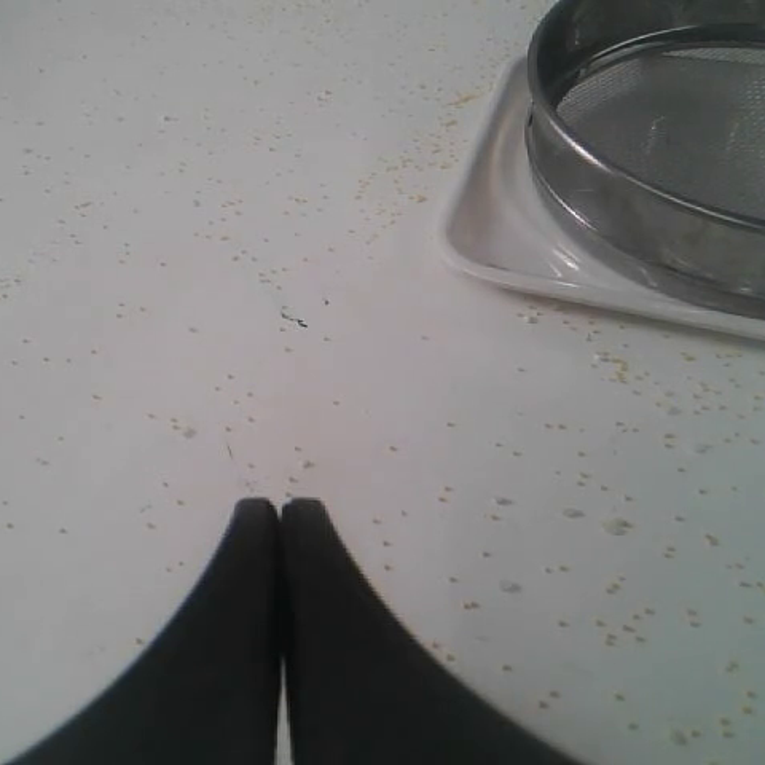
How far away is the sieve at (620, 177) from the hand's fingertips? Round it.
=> roughly 23 centimeters
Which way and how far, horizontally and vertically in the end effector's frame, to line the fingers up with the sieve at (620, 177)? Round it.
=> 13 centimeters right, 3 centimeters up
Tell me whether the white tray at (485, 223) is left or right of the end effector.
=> right
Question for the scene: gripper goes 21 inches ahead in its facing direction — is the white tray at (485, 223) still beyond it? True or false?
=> false
